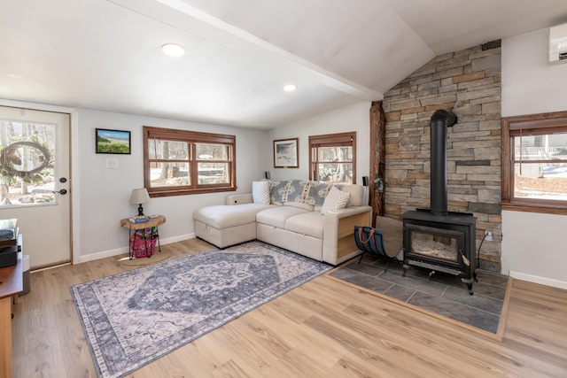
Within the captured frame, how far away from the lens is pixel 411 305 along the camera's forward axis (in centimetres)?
242

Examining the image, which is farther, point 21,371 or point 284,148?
point 284,148

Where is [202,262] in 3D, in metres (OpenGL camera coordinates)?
(-1.07, -0.97, -3.52)

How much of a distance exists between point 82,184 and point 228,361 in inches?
124

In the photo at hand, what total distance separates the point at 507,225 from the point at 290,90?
297cm

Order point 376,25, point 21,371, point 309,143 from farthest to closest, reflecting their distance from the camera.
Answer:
point 309,143, point 376,25, point 21,371

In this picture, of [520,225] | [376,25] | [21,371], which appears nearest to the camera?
[21,371]

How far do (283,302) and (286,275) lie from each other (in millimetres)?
596

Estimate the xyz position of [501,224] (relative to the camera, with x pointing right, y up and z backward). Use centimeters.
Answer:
(245, -40, -300)

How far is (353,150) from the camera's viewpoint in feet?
13.9

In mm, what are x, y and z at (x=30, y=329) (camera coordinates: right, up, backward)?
(-1983, -1104, -2098)

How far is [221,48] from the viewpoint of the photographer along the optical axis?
91.4 inches

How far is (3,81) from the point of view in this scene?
8.25 feet

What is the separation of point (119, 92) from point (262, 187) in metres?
2.71

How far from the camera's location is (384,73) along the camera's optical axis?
3.24 metres

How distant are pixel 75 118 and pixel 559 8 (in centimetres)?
526

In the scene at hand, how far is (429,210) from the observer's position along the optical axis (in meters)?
3.12

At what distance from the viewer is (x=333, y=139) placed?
14.8 feet

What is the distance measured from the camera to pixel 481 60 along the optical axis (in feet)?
9.89

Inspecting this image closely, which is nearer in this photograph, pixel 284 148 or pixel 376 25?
pixel 376 25

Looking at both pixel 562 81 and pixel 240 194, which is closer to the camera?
pixel 562 81

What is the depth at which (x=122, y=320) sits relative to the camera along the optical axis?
2229 mm

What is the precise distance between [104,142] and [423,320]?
4277mm
